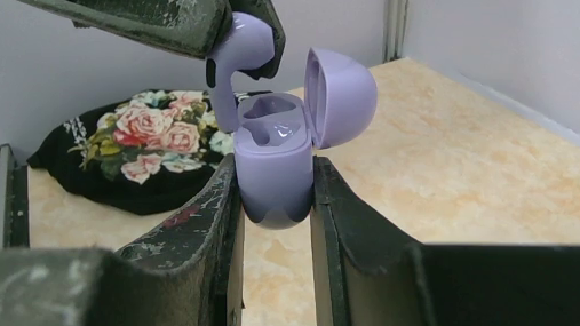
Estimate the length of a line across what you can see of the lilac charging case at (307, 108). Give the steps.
Physical span ≈ 4.7 cm
Edge pixels: (243, 203), (343, 55)
Span in the image = √((343 − 243)² + (203 − 55)²) = 179 px
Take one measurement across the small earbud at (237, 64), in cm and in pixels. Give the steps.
Physical span ≈ 2.5 cm
Edge pixels: (214, 110), (259, 21)
Span in the image = √((259 − 214)² + (110 − 21)²) = 100 px
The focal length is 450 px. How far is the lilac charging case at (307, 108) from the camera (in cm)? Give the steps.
Depth = focal length × physical span / span in the image = 450 × 4.7 / 179 = 11.8 cm
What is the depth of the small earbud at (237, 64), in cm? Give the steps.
Depth = focal length × physical span / span in the image = 450 × 2.5 / 100 = 11.2 cm
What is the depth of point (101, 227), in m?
0.53
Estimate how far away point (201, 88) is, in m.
0.80
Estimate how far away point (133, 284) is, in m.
0.04
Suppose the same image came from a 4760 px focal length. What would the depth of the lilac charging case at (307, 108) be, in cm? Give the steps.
Depth = focal length × physical span / span in the image = 4760 × 4.7 / 179 = 125.0 cm
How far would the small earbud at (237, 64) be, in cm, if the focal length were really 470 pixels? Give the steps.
Depth = focal length × physical span / span in the image = 470 × 2.5 / 100 = 11.8 cm
